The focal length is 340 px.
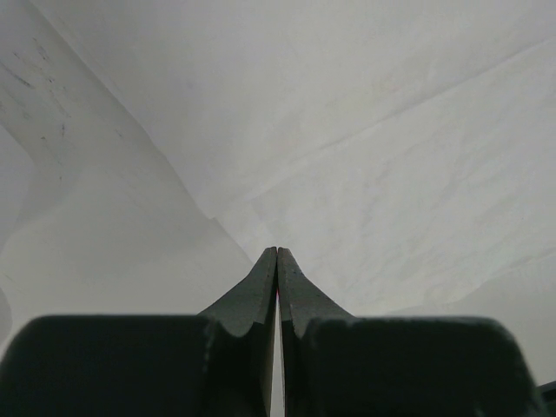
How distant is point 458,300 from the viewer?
0.269 m

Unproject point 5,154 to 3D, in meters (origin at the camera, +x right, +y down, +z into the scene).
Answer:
(-0.157, -0.034, 0.193)

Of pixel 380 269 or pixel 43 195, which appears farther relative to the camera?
pixel 380 269

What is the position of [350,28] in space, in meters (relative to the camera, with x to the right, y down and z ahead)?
(0.034, -0.089, 0.162)

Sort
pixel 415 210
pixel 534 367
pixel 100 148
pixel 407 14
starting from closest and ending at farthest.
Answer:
pixel 407 14
pixel 100 148
pixel 415 210
pixel 534 367

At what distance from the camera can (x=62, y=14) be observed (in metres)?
0.157

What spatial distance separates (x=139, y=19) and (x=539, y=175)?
0.794 feet

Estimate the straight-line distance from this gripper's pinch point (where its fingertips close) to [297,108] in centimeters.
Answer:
8.2

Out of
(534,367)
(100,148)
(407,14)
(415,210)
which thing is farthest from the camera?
(534,367)

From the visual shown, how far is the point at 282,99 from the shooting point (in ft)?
0.591

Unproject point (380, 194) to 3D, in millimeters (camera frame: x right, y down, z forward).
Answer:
(63, -12, 213)

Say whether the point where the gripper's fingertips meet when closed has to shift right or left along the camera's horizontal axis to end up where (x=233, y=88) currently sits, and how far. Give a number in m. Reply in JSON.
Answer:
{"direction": "left", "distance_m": 0.023}

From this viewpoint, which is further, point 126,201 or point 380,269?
point 380,269

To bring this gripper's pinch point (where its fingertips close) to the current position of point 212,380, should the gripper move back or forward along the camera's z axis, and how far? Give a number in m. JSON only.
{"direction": "back", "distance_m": 0.114}

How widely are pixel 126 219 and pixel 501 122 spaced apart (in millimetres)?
233

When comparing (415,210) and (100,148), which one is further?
(415,210)

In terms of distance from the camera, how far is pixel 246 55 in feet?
0.551

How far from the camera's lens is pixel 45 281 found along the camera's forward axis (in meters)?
0.247

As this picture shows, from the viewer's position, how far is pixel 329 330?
33mm

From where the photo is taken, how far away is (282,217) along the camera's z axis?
0.222 m

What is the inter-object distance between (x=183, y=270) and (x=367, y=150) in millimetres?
151

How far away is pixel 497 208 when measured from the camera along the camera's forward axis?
0.221m

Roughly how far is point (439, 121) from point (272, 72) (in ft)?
0.313

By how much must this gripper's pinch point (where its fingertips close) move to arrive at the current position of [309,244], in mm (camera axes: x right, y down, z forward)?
(22, 4, 85)

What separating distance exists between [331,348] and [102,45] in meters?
0.187

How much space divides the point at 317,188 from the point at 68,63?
148 millimetres

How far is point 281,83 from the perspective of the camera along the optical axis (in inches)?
6.92
